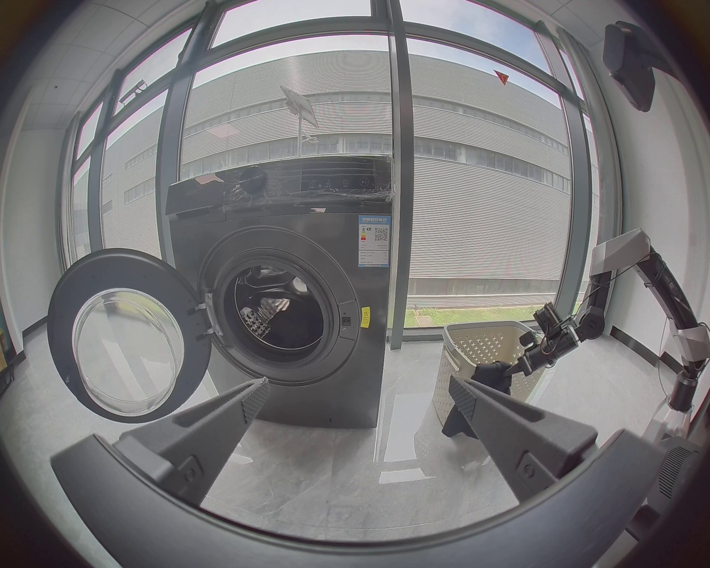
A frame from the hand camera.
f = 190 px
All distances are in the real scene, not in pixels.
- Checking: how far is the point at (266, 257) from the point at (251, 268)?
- Approximately 9.2 centimeters.
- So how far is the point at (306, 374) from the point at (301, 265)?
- Approximately 31.7 centimeters.
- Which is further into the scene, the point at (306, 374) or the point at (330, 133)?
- The point at (330, 133).
